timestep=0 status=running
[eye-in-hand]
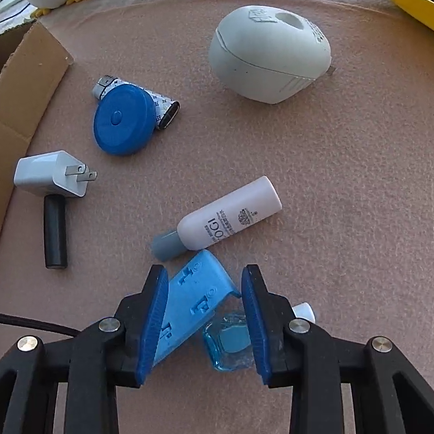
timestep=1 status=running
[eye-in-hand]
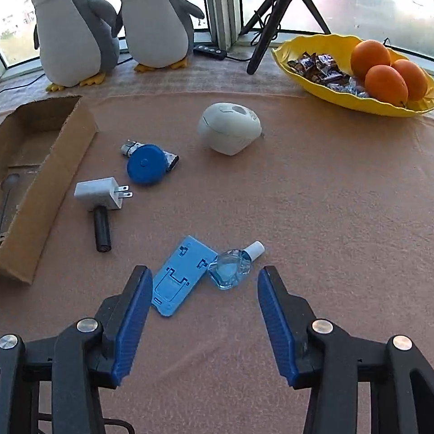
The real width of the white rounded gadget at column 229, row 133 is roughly 6.8 centimetres.
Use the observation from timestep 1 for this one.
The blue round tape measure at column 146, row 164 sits 31.5 centimetres from the camera.
